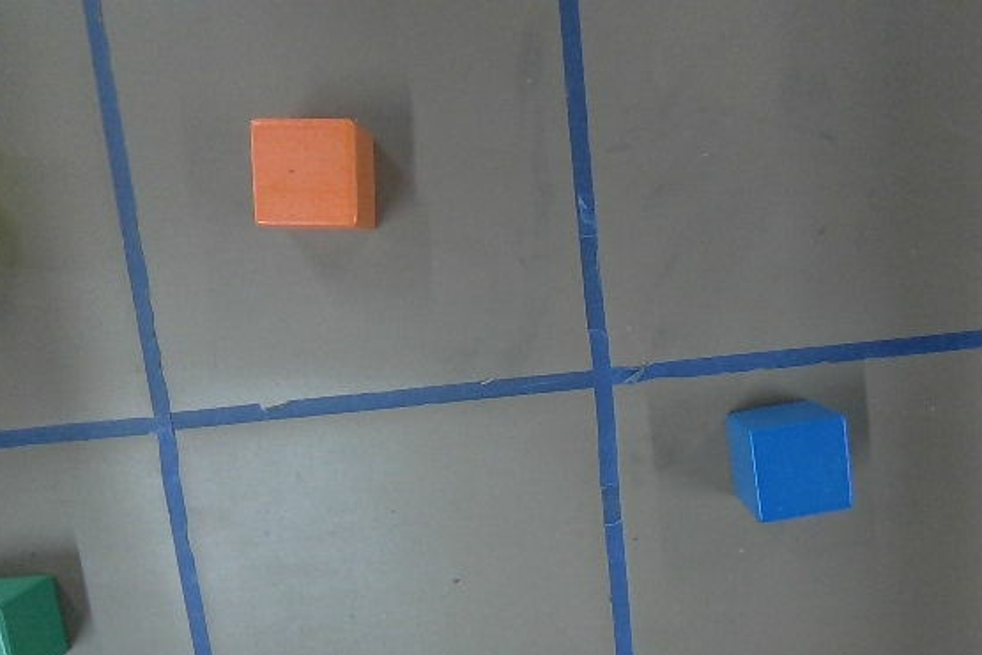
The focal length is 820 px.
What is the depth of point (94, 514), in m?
0.47
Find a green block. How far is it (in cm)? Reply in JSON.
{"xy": [15, 638], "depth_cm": 43.6}
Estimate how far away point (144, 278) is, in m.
0.44
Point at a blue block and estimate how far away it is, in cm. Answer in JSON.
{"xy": [788, 450], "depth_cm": 41.1}
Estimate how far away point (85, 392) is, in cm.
45.6
